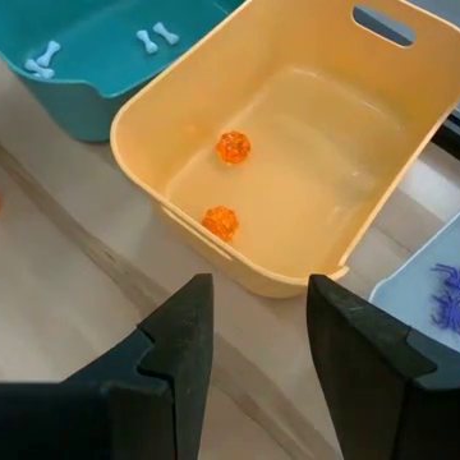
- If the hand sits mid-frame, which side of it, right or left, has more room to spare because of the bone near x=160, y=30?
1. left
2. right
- 2.
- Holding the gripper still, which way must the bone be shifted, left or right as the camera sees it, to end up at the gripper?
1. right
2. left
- 1.
